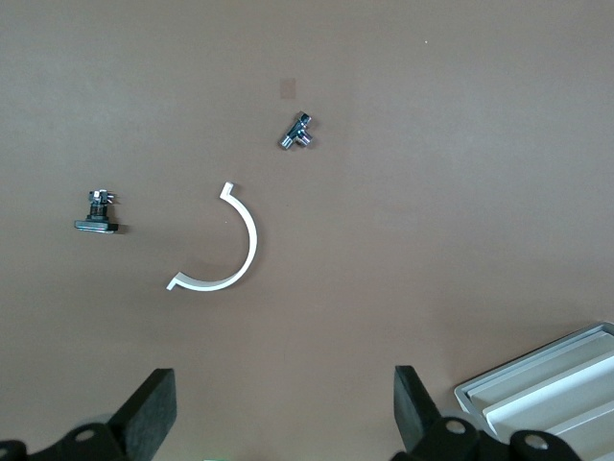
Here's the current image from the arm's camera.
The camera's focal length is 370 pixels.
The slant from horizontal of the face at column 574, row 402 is 76 deg.
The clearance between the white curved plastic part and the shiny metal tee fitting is 9.5 cm.
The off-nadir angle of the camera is 9 deg.
